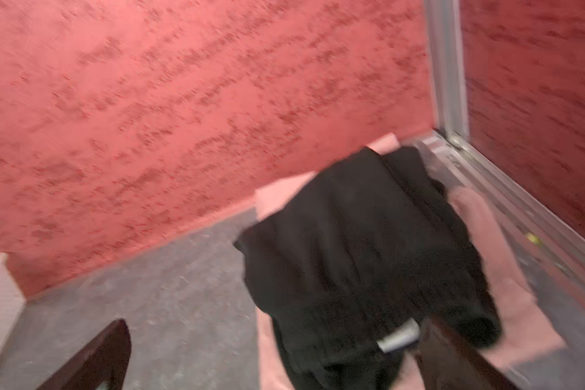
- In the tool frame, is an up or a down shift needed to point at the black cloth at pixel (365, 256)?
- Move the gripper down.
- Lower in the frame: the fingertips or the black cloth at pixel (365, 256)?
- The fingertips are lower in the frame.
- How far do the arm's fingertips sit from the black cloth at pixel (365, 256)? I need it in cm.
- Close to 20.4 cm.
